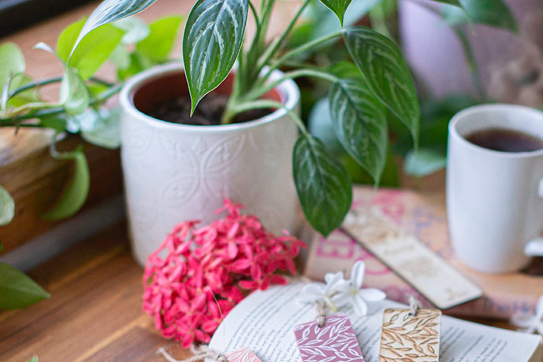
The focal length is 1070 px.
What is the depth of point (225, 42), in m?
0.660
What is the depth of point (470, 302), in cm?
78.9
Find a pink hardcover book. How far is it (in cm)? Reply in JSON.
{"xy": [502, 293], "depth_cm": 79.3}
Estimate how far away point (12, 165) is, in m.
0.770
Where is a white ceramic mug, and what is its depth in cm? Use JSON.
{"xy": [508, 190], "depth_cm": 76.9}
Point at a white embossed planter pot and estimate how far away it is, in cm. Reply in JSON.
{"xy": [203, 162], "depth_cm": 75.1}
